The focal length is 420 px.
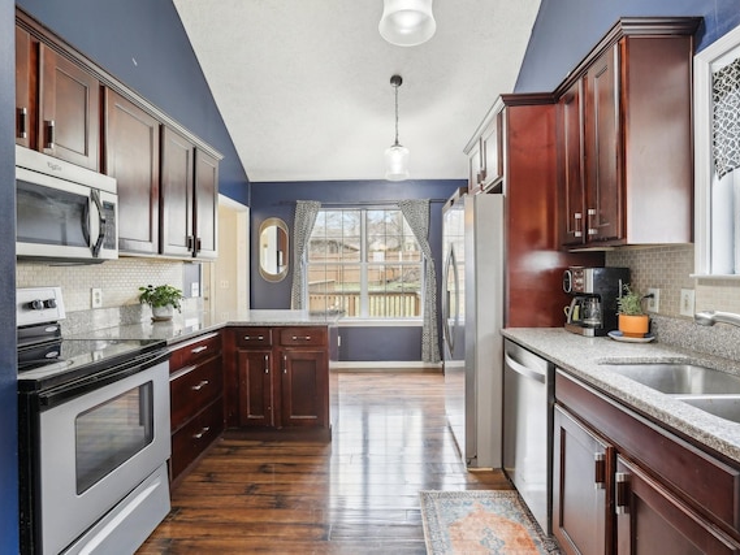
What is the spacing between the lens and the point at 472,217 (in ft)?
8.23

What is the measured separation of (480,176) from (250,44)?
2.28 metres

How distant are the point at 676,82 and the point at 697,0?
345 mm

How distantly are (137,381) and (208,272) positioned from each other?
3.33m

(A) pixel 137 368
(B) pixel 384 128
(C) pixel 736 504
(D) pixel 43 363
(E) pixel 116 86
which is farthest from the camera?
(B) pixel 384 128

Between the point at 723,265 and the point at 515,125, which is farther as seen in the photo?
the point at 515,125

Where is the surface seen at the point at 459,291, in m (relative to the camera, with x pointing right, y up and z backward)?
(0.61, -0.10, -2.82)

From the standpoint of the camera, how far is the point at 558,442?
5.73 ft

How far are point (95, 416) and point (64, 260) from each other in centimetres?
69

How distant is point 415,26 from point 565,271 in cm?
156

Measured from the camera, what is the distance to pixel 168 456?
2.14m

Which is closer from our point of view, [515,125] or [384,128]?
[515,125]

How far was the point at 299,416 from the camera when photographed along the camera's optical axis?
3060mm

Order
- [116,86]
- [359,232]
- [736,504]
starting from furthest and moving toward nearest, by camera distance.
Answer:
[359,232]
[116,86]
[736,504]

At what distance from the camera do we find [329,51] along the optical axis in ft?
12.0

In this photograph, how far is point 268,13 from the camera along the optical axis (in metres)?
3.37

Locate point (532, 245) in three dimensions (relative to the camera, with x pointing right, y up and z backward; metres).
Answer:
(0.97, 0.19, -2.48)

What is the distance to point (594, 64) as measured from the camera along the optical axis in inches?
79.0

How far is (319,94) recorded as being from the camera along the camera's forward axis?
13.3 ft

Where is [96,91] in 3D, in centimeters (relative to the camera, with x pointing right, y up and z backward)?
(-133, 91, -210)

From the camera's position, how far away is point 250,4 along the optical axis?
3322 mm

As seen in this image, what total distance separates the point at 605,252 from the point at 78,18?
3.36m
